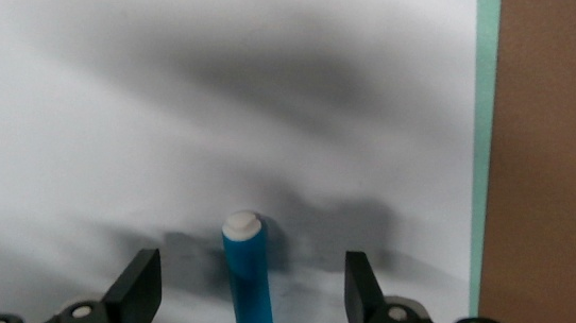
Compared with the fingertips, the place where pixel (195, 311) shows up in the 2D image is lower.
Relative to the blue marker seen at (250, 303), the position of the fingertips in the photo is higher.
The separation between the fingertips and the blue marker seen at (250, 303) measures 0.014m.
